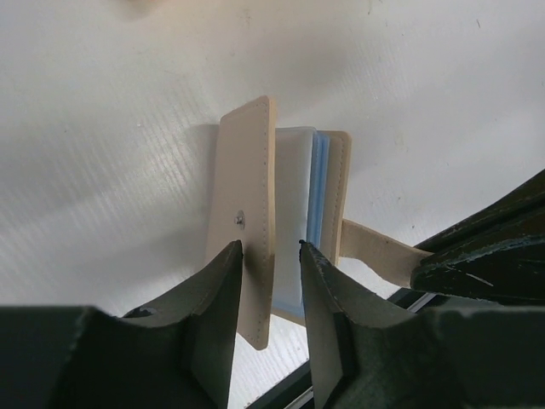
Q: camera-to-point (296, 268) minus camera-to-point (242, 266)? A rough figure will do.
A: 0.03 meters
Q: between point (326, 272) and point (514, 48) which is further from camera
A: point (514, 48)
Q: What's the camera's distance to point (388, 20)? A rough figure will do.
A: 0.24 meters
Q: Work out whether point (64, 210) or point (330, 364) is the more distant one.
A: point (64, 210)
